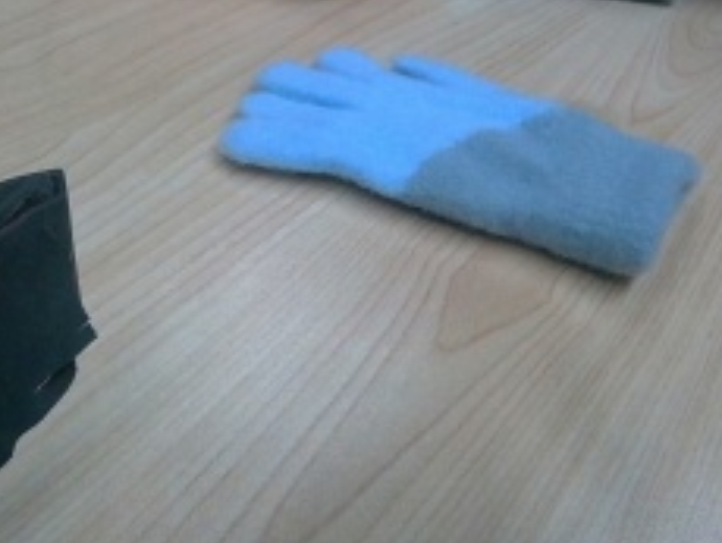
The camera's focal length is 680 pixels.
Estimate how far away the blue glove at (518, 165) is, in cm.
20.4
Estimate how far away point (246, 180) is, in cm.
20.0
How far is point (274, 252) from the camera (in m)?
0.178
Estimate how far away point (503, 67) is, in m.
0.263
